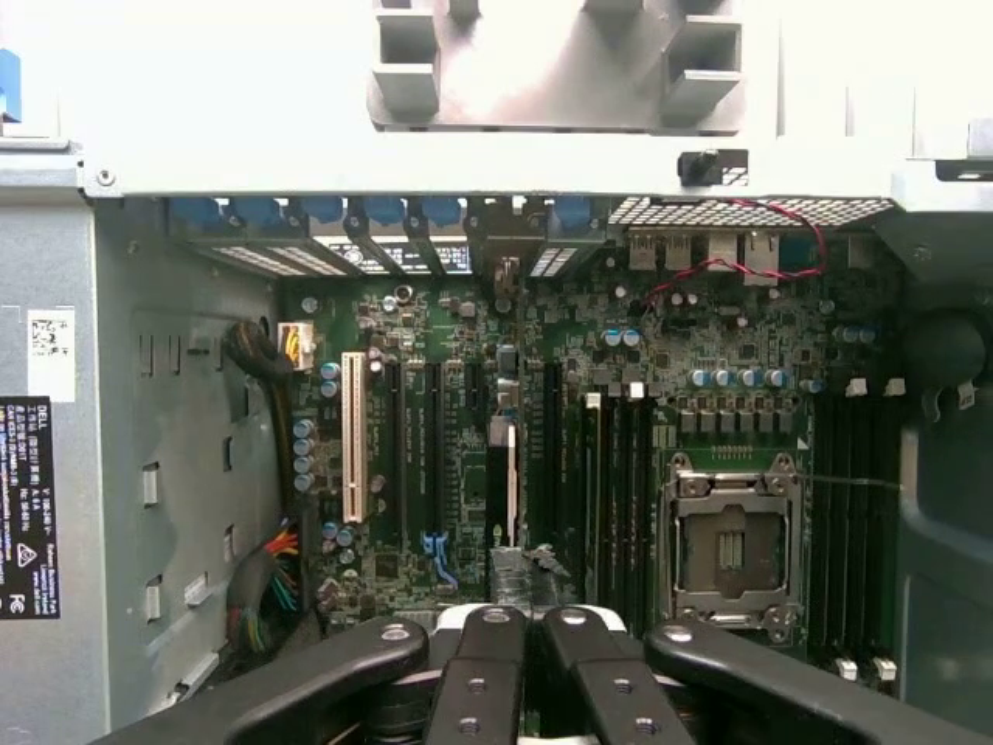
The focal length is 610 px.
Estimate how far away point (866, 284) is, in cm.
31.9
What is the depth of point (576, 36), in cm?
32.8
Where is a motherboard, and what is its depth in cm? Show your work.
Position in the image: (605, 426)
Edges: (295, 436), (820, 442)
Apparent size = √((820 − 295)² + (442 − 436)²) = 525 px
Real size ≈ 27.4 cm
Distance from the camera = focal length × real size / apparent size = 610 × 27.4 / 525 = 31.8 cm
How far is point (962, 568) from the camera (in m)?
0.283
